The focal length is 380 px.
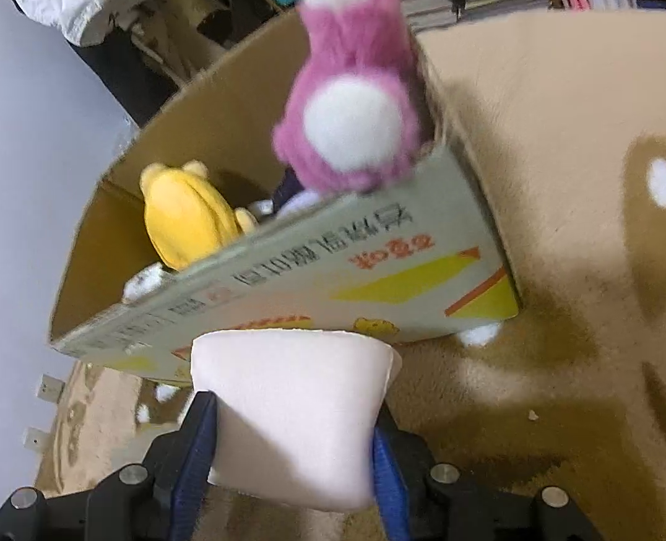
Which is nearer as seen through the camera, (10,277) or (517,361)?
(517,361)

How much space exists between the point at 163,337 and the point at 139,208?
0.166m

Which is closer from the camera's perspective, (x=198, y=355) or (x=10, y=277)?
(x=198, y=355)

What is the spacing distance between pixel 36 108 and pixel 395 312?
1355 millimetres

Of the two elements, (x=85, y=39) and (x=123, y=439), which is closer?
(x=123, y=439)

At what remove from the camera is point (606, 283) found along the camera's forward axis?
5.30 inches

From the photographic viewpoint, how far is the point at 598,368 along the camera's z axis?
0.403ft

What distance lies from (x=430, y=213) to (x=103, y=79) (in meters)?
1.200

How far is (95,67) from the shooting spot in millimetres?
851

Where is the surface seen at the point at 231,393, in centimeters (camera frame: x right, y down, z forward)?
(-3.2, 3.9, 11.2)

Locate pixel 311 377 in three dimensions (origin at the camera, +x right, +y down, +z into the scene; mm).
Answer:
(-6, 32, 110)

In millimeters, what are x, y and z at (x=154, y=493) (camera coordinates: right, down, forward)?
(-38, 48, 65)

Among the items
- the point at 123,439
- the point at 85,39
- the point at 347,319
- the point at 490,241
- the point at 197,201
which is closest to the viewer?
the point at 490,241

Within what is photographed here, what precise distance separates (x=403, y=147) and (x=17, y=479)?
1.583 meters

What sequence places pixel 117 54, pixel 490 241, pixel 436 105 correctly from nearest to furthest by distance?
pixel 436 105
pixel 490 241
pixel 117 54

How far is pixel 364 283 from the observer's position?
0.402 ft

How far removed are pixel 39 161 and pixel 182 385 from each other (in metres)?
1.164

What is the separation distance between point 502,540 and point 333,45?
12.2 cm

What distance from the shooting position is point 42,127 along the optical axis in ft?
3.013

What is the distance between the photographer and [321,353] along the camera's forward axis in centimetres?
11.4

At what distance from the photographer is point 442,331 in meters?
0.164

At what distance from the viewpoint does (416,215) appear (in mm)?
93

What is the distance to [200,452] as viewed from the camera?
0.282ft
